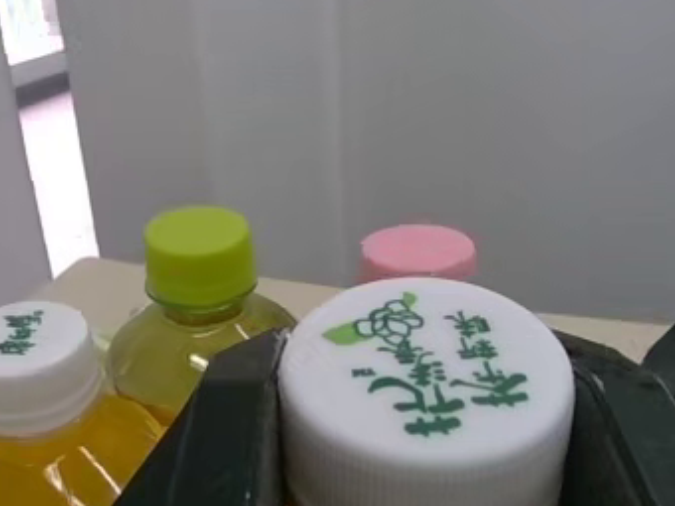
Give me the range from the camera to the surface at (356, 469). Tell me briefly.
Looks like 73 millimetres.
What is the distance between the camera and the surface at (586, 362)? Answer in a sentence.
It's about 84 millimetres away.
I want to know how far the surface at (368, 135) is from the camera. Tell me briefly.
947 millimetres, roughly.
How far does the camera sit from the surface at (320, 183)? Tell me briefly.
Roughly 986 millimetres.
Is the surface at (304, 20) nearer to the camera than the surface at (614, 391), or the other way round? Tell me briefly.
The surface at (614, 391), it seems.
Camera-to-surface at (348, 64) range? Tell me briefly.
Estimated at 915 millimetres.
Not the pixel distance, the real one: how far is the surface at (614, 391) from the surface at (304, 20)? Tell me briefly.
Somewhere around 873 millimetres.
